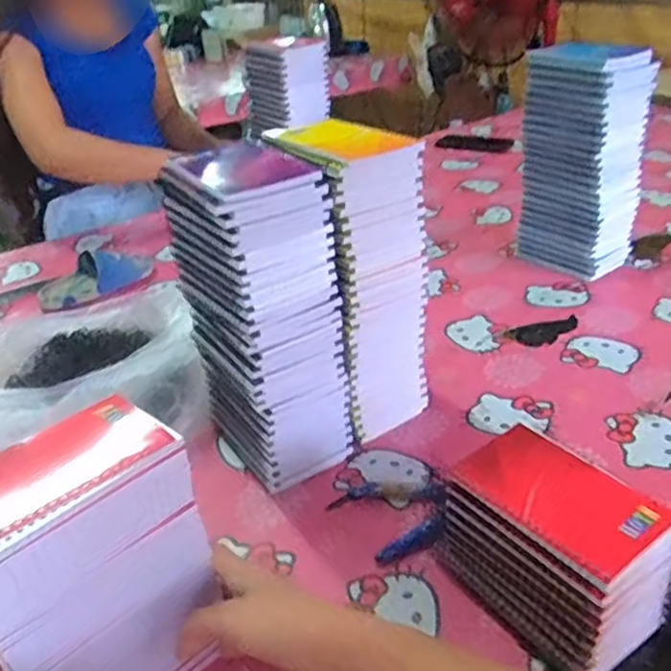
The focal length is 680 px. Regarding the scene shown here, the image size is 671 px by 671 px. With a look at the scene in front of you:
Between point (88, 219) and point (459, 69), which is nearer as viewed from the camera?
point (88, 219)

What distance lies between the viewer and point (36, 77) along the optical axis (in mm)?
1150

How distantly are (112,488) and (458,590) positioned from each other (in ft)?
0.92

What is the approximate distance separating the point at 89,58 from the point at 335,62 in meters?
1.53

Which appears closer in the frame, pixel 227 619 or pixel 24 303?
pixel 227 619

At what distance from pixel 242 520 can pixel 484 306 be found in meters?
0.47

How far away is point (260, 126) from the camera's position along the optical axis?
121.3 cm

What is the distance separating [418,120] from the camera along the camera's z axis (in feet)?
9.17

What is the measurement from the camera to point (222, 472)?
66.2 cm

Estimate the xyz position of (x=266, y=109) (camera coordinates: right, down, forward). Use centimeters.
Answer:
(-11.9, -39.3, 118.7)

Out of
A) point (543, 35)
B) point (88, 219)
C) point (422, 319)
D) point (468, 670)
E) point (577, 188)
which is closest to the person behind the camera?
point (468, 670)

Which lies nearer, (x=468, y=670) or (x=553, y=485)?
(x=468, y=670)

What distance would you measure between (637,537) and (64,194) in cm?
121.4

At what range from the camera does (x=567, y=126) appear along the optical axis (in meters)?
0.89

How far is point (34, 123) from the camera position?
3.813ft

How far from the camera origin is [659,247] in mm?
1029

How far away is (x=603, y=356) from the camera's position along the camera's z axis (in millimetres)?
794

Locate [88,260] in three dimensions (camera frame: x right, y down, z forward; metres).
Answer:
(-0.383, -0.117, 1.058)

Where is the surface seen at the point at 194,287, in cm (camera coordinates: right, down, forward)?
(-12.5, -4.3, 60.4)

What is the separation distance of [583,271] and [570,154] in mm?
164

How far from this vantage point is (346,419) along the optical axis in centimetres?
65.0

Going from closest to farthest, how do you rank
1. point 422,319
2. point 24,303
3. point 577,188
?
point 422,319 → point 577,188 → point 24,303

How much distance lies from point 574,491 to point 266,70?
3.011ft
